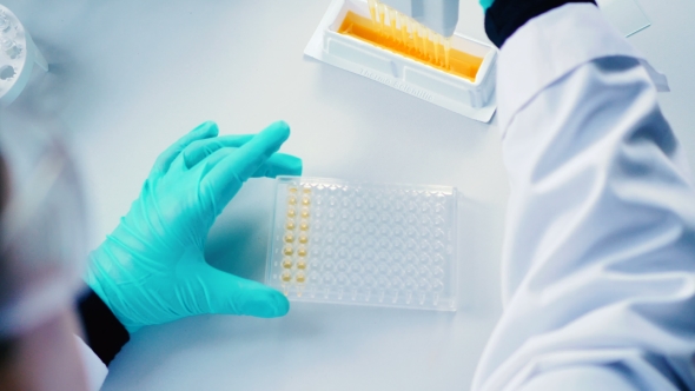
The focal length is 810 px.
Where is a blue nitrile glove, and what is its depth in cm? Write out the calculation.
Position in the image: (180, 230)
Opposite edges: (128, 331), (272, 124)
Span in the image = √((272 - 128)² + (331 - 124)²) = 252 px
True span ≈ 16.5 cm
Depth = focal length × true span / span in the image = 810 × 16.5 / 252 = 53.0 cm
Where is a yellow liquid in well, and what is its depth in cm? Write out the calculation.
Position in the image: (411, 45)
Opposite edges: (343, 20), (478, 68)
Span in the image = √((478 - 343)² + (68 - 20)²) = 143 px
True span ≈ 10.4 cm
Depth = focal length × true span / span in the image = 810 × 10.4 / 143 = 58.9 cm
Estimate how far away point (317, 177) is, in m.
0.570
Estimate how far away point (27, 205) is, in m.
0.356
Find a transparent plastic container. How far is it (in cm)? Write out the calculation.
Position in the image: (363, 243)
Opposite edges: (271, 233), (455, 252)
Span in the image = √((455 - 271)² + (252 - 233)²) = 185 px
True span ≈ 12.5 cm
Depth = focal length × true span / span in the image = 810 × 12.5 / 185 = 54.7 cm
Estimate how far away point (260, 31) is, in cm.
62.5
